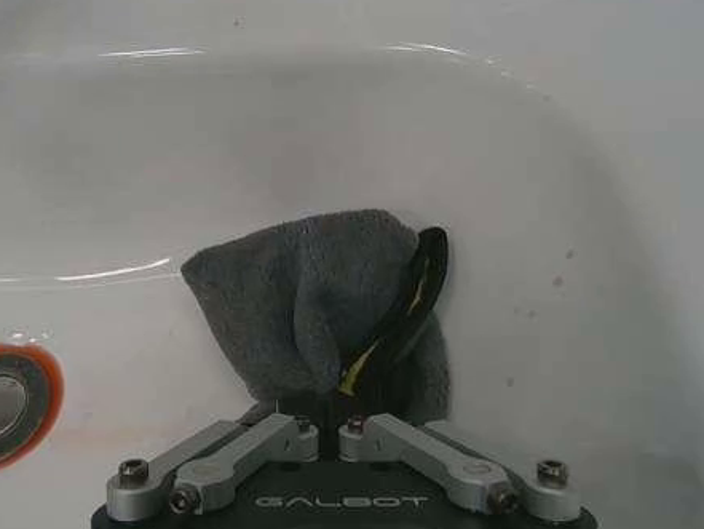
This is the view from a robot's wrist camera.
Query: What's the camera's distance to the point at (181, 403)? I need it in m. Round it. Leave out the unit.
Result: 0.29
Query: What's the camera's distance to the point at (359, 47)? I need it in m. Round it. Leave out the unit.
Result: 0.24
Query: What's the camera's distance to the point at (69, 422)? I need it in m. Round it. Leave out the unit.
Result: 0.29
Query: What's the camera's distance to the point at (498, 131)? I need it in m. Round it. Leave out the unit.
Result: 0.22
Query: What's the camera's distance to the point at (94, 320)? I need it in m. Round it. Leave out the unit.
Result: 0.31
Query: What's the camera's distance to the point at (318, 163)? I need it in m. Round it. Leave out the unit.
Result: 0.26
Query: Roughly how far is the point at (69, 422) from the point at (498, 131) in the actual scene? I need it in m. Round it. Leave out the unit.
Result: 0.23
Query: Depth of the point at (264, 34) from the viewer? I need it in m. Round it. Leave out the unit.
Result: 0.24
